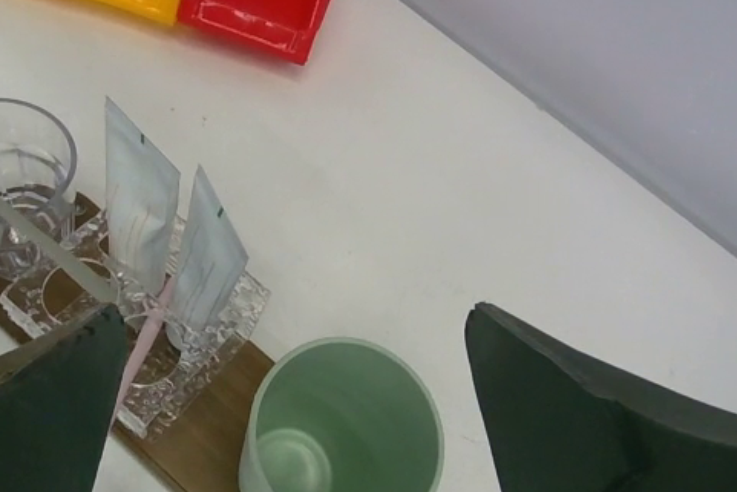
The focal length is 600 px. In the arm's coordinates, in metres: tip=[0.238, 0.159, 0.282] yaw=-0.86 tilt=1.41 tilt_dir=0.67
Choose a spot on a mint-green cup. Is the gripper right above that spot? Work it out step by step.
Mint-green cup: at (342, 454)
Spot straight below the gripper: (205, 473)
Offset right in the picture ≈ 0.077 m
Offset up in the picture ≈ 0.009 m
Picture right, in the arm's axes = (cos(yaw), sin(yaw)) = (cos(-0.86), sin(-0.86)) = (0.652, -0.758)
Picture up, in the arm's axes = (-sin(yaw), cos(yaw)) = (0.758, 0.652)
Move = offset right × picture right + offset up × picture up = 0.077 × (0.652, -0.758) + 0.009 × (0.758, 0.652) = (0.057, -0.052) m
Target = tip + move = (0.238, 0.159) + (0.057, -0.052) = (0.295, 0.107) m
Length of the move = √(0.057² + (-0.052)²) = 0.077 m
Lined up (within 0.02 m)? 0.077 ≥ 0.02, so no
